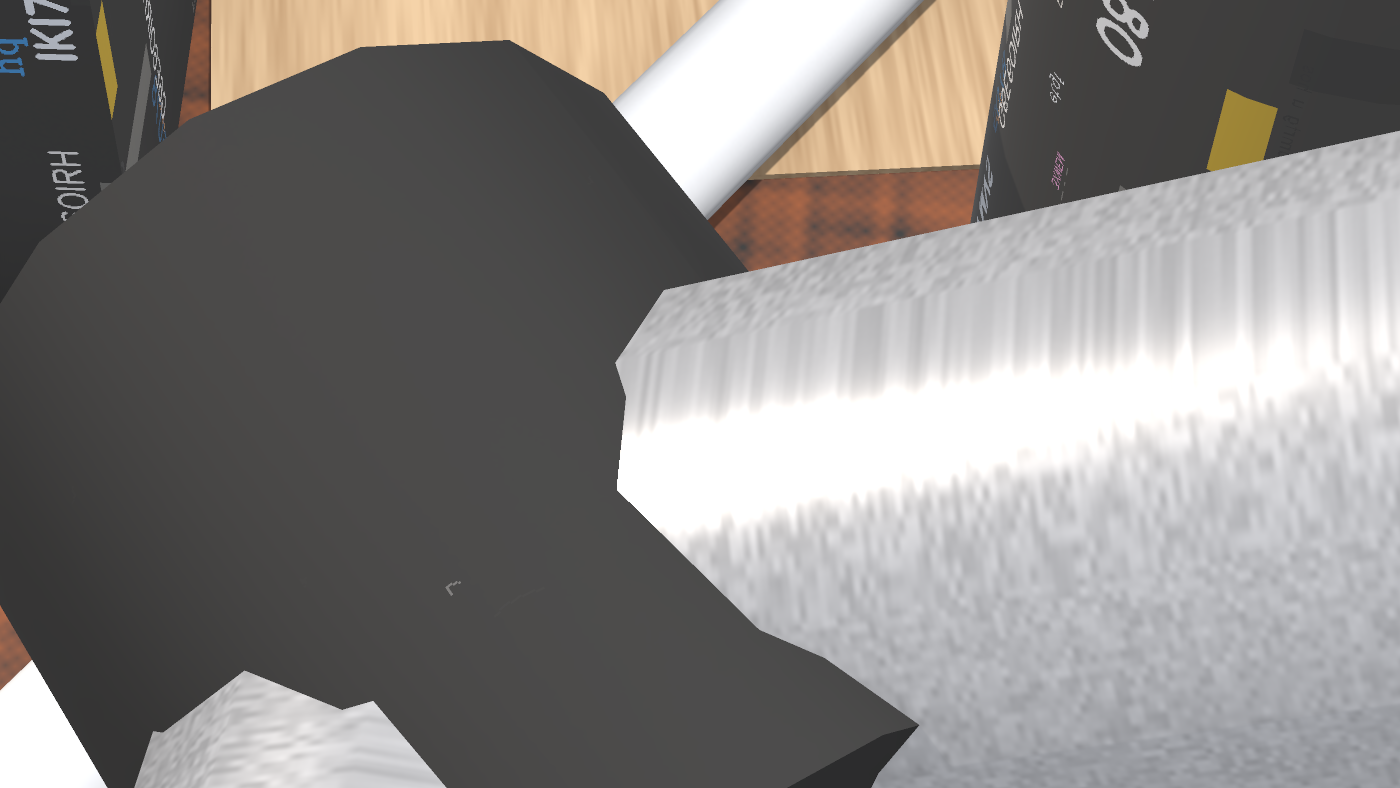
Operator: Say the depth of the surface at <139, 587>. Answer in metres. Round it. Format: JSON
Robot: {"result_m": 0.30}
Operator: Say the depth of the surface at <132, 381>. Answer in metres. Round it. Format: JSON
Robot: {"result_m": 0.30}
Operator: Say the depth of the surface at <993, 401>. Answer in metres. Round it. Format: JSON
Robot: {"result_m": 0.27}
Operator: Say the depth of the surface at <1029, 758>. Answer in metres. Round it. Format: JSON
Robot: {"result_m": 0.27}
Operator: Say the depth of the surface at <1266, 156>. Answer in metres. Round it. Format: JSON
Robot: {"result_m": 0.38}
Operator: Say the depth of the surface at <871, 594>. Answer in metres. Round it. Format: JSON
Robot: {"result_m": 0.27}
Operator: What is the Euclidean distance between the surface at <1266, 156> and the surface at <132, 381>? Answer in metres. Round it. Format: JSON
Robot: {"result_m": 0.15}
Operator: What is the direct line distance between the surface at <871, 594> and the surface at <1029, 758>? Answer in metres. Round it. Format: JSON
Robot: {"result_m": 0.02}
